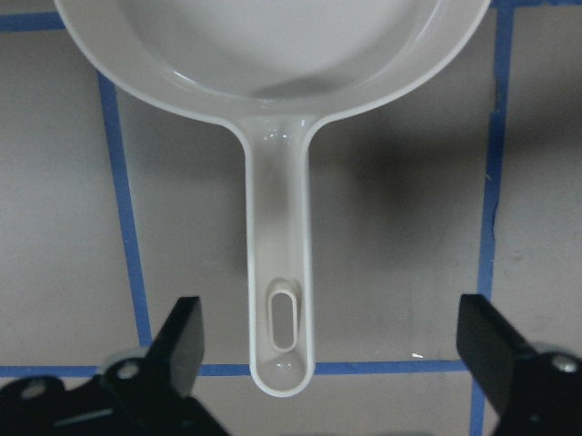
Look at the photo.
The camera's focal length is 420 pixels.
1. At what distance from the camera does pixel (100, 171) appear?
approximately 278 millimeters
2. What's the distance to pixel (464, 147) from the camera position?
approximately 267 millimeters
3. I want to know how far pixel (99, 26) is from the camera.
approximately 222 millimeters
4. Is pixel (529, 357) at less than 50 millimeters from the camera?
no
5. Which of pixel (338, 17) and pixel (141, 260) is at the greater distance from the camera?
pixel (141, 260)
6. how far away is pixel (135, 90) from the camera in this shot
approximately 219 millimeters
